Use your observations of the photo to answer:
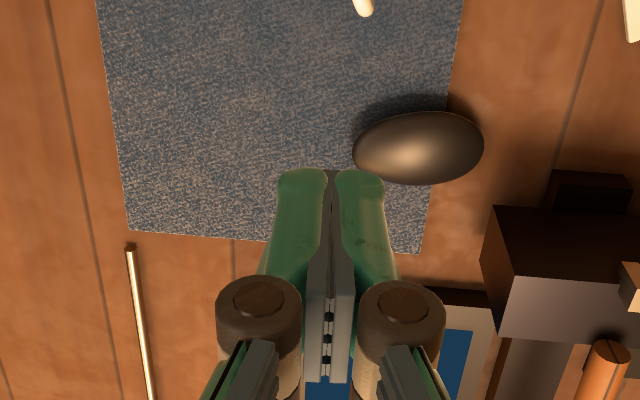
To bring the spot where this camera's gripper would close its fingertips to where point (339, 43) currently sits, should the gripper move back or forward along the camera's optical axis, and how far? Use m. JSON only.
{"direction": "forward", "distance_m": 0.325}

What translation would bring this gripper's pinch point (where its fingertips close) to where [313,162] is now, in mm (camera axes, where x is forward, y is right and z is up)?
(382, -8, 43)

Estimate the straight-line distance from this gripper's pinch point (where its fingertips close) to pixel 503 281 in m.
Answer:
0.348

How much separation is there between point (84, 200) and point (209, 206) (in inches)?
4.81

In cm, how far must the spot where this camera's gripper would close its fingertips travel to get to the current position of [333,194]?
1.2

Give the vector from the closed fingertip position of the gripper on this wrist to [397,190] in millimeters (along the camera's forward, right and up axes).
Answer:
(390, 67, 18)

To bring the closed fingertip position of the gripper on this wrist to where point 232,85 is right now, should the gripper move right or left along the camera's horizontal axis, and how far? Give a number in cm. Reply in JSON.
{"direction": "left", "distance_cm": 7.3}

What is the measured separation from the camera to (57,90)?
506mm

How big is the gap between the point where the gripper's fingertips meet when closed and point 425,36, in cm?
35.3

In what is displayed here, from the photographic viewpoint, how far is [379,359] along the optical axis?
0.098m

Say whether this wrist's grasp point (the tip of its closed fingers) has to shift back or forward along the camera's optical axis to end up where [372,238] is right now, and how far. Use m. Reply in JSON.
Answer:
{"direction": "back", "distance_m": 0.018}

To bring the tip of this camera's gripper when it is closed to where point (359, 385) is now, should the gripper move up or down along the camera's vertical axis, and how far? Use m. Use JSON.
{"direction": "down", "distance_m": 0.023}

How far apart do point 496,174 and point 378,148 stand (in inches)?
4.57

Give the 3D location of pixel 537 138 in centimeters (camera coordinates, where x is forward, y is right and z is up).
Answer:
(49.6, 18.1, 5.1)

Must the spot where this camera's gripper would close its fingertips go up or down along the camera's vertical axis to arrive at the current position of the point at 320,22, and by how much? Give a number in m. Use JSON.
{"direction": "up", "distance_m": 0.145}

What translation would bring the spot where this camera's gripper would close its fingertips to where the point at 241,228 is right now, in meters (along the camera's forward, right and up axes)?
(0.425, -0.076, -0.017)

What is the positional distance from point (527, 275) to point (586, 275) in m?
0.044

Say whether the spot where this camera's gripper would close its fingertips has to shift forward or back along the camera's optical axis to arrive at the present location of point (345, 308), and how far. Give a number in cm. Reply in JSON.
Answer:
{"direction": "back", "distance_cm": 3.0}

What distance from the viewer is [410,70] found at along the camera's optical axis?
468 millimetres

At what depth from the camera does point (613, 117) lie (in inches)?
18.96
